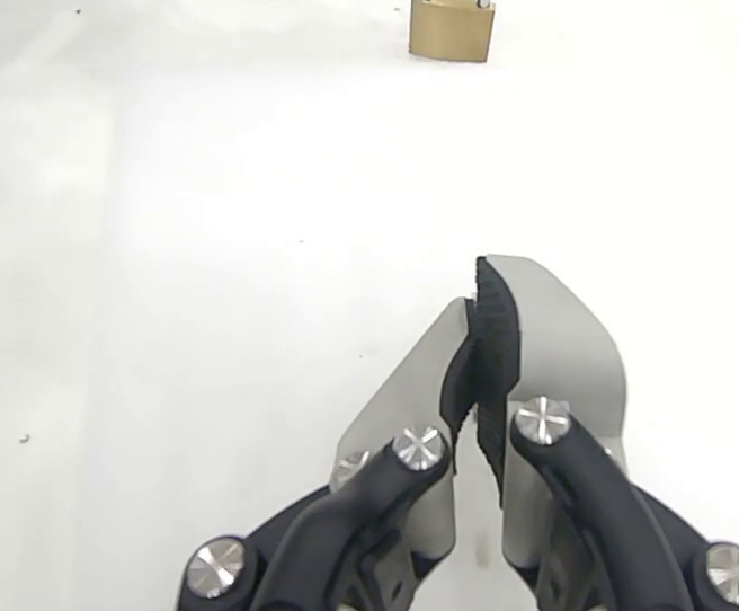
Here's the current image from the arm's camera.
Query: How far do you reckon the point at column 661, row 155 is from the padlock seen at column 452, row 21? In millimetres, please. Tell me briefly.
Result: About 135 millimetres apart.
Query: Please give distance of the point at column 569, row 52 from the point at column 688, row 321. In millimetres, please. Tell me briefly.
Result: 192 millimetres or so.
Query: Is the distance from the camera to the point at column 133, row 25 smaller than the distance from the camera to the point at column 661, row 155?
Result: no
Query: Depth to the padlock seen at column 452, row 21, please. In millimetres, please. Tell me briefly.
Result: The camera is 286 millimetres from the padlock seen at column 452, row 21.
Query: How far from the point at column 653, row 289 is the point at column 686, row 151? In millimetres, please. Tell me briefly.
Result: Straight line: 102 millimetres.
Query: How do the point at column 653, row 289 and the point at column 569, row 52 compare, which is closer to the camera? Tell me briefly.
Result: Going with the point at column 653, row 289.
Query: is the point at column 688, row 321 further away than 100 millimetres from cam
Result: yes
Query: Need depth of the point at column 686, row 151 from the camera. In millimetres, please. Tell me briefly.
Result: That's 265 millimetres.
